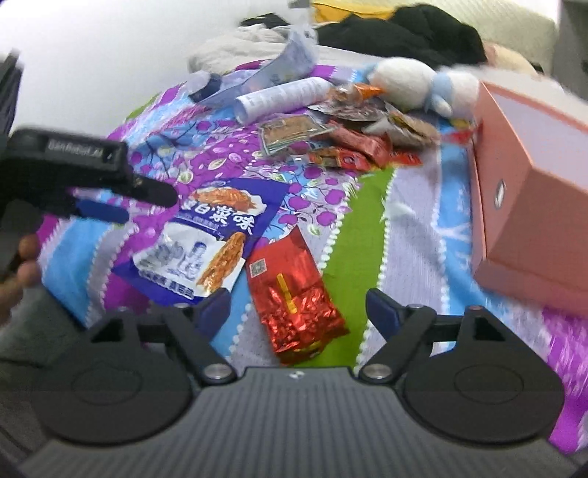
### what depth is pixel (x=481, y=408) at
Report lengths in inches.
Around 1.5 inches.

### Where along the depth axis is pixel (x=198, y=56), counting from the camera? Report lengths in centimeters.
Maybe 77.2 centimeters.

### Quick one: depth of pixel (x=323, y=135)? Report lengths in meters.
0.369 meters.

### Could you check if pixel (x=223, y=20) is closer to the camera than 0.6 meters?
no

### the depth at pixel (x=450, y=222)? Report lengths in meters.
Roughly 0.253 meters.

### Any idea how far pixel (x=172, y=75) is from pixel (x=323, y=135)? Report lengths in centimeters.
About 123.0 centimeters apart.

